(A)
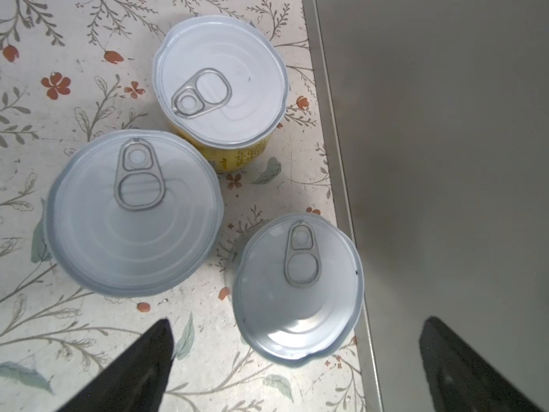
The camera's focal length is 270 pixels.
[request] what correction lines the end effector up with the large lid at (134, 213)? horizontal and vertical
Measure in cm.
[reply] Left: 7.6 cm; up: 1.7 cm.
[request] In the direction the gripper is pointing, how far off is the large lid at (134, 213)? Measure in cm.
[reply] 4.7 cm.
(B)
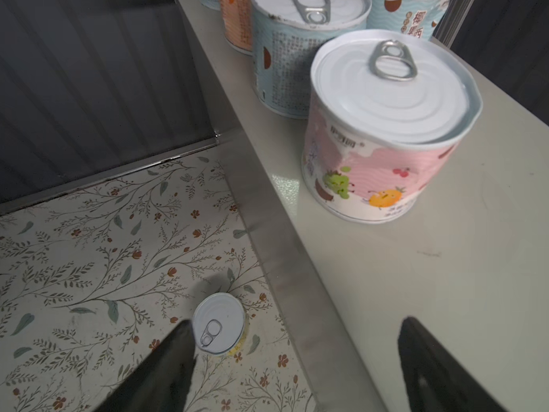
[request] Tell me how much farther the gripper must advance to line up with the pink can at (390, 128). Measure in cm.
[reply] 4.3 cm.
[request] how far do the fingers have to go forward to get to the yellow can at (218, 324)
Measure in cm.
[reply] 19.3 cm.
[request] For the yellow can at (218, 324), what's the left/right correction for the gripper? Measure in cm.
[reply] Left: 10.7 cm.
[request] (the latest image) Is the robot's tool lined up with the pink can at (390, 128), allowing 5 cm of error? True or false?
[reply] False.
